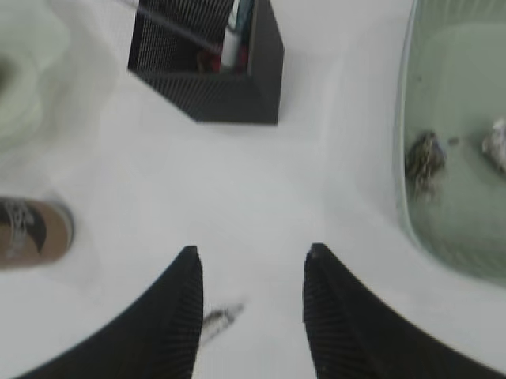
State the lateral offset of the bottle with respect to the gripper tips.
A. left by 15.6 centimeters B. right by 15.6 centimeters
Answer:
A
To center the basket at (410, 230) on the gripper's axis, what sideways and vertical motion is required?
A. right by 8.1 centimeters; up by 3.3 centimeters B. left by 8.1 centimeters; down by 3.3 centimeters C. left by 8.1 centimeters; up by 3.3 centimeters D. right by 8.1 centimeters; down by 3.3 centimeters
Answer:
D
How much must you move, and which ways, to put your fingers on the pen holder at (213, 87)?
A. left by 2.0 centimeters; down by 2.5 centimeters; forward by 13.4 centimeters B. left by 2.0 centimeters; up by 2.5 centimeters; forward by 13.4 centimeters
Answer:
B
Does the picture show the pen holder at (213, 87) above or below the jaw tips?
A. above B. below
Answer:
A
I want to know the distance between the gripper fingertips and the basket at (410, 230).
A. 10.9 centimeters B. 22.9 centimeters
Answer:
A
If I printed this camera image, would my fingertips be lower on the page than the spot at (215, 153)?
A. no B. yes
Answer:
B
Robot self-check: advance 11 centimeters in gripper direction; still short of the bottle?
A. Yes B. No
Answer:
A
